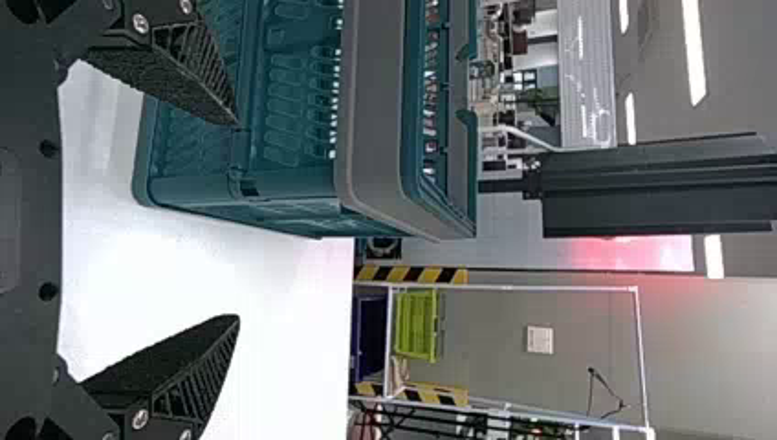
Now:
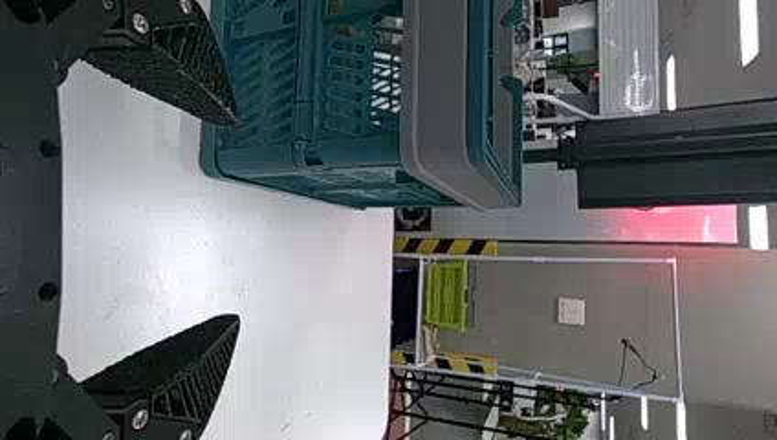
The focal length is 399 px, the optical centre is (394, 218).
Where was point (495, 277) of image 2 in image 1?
[465, 306]
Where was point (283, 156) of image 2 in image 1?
[218, 186]
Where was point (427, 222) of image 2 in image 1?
[398, 250]
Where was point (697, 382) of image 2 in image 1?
[667, 411]
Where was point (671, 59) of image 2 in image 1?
[630, 96]
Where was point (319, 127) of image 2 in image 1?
[256, 157]
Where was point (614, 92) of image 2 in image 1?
[575, 126]
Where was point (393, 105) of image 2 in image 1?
[330, 136]
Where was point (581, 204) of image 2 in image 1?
[546, 233]
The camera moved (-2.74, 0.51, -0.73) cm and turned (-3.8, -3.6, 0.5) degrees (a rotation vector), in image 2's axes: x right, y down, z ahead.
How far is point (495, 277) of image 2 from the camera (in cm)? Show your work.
Same point in image 1: (465, 306)
Lens distortion: small
Corrected for the turn = (465, 306) rotated by (3.8, 3.6, -0.5) degrees = (491, 279)
Shift in x = 491 − 495 = -4 px, too small to triangulate
Estimated depth ≈ 219.2 cm
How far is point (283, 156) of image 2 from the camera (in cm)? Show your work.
Same point in image 1: (218, 186)
Lens distortion: small
Corrected for the turn = (218, 186) rotated by (3.8, 3.6, -0.5) degrees = (246, 162)
Shift in x = 246 − 283 = -37 px
Pixels from centre = 246 − 394 = -148 px
Depth = (focal length × move right − pixels from centre × move ahead) ÷ shift = (399 × (-2.74) − (-148) × (-0.73)) ÷ (-37) = (-1093.26 − 108.04) ÷ (-37) = -1201.3 ÷ (-37) = 32.5 cm
